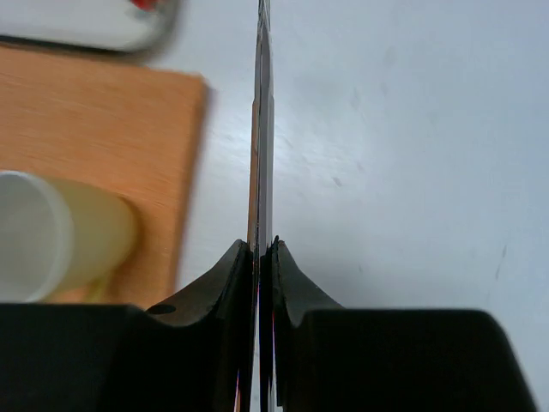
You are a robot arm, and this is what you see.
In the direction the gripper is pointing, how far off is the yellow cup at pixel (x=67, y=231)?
2.8 centimeters
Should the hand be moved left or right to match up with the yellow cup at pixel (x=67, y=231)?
Left
